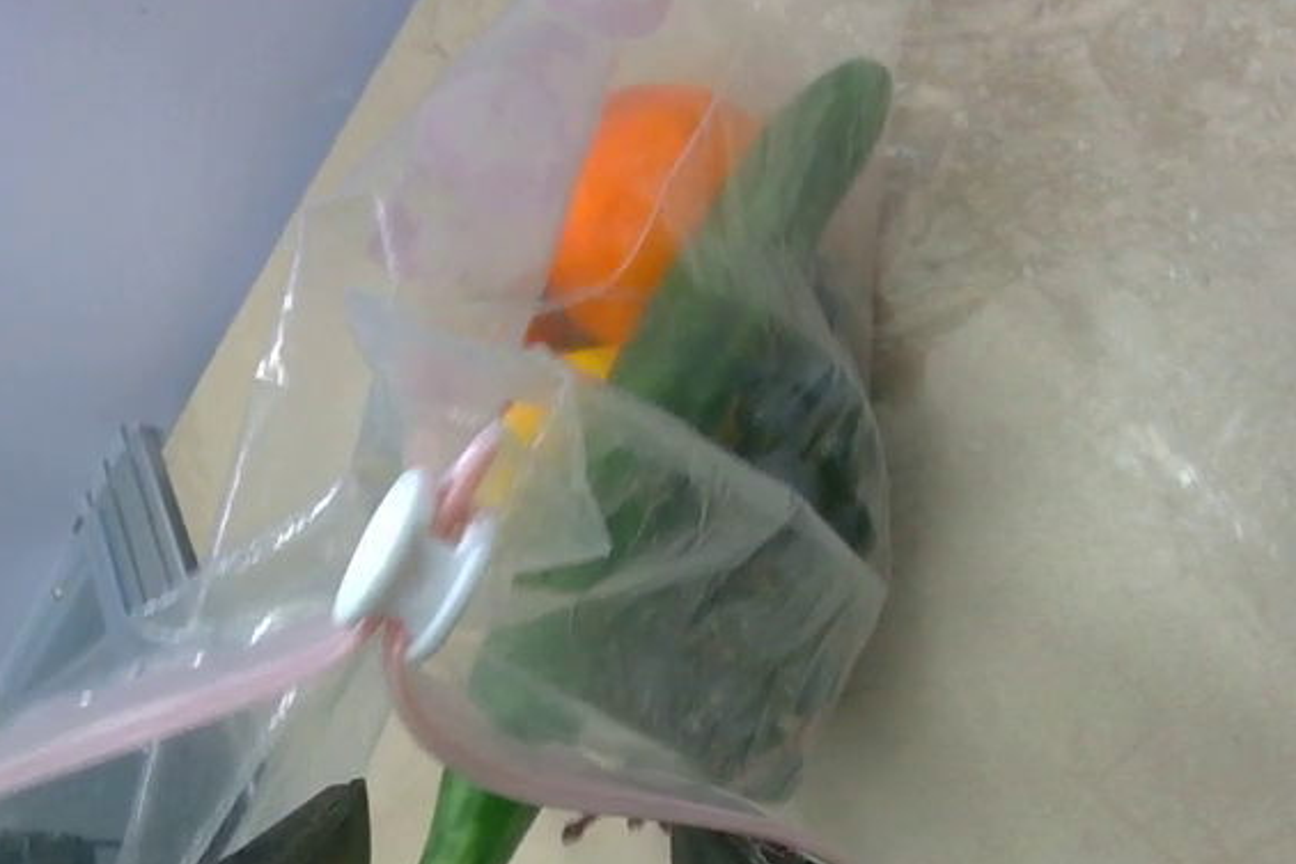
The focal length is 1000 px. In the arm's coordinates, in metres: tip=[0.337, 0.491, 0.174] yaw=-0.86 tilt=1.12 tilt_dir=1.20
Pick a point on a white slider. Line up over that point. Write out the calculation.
White slider: pixel (411, 578)
Going straight down, the gripper lands at: (930, 772)
Error right in the picture ~ 0.018 m, ignoring height (the point only appears left of the landing spot because of the viewpoint)
Error up in the picture ~ 0.027 m
Picture right, in the arm's axes = (cos(yaw), sin(yaw)) = (cos(-0.86), sin(-0.86)) = (0.652, -0.758)
Picture up, in the arm's axes = (-sin(yaw), cos(yaw)) = (0.758, 0.652)
Move = error right * picture right + error up * picture up = 0.018 * (0.652, -0.758) + 0.027 * (0.758, 0.652) = (0.032, 0.004) m
Target = tip + move = (0.337, 0.491) + (0.032, 0.004) = (0.369, 0.495) m
Length of the move = sqrt(0.032**2 + 0.004**2) = 0.032 m
Lined up before moving (within 0.02 m)? 0.032 >= 0.02, so no
